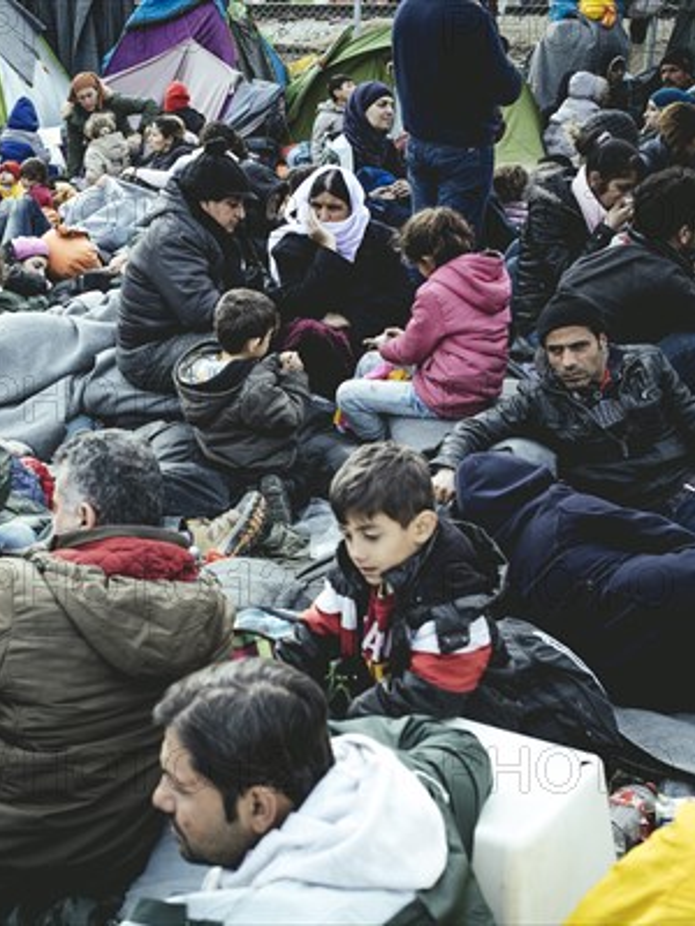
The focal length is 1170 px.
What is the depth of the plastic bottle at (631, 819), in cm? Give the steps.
Edge pixels: (628, 784), (628, 851)
True span: about 17.1 cm
Span in the image = 851 - 784 = 67 px
Distance = focal length * true span / span in the image = 1170 * 17.1 / 67 = 298.6 cm
